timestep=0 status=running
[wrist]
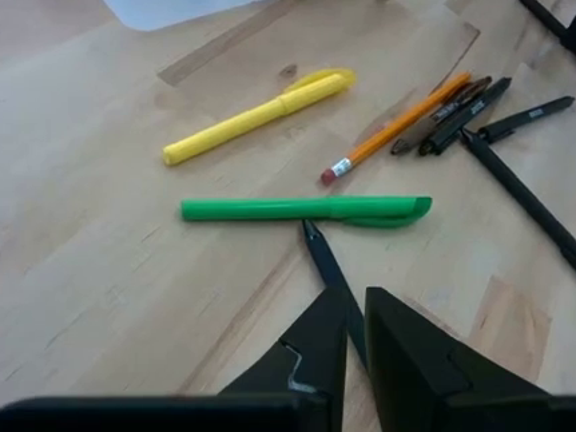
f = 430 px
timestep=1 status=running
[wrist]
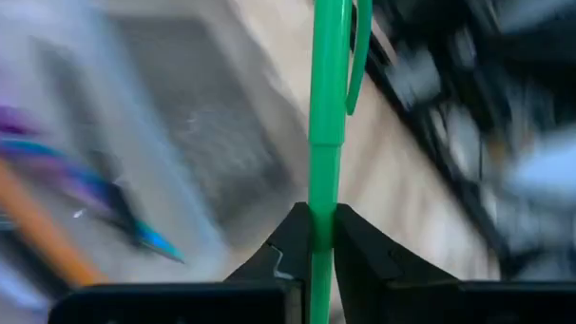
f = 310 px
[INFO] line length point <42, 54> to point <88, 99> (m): 0.04
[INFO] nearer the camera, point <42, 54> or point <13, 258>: point <13, 258>
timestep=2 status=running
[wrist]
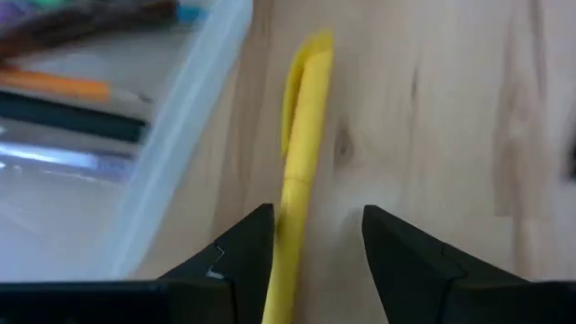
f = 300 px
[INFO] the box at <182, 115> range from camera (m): 0.12
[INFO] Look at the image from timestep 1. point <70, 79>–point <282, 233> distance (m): 0.19
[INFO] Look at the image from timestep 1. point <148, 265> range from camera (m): 0.19
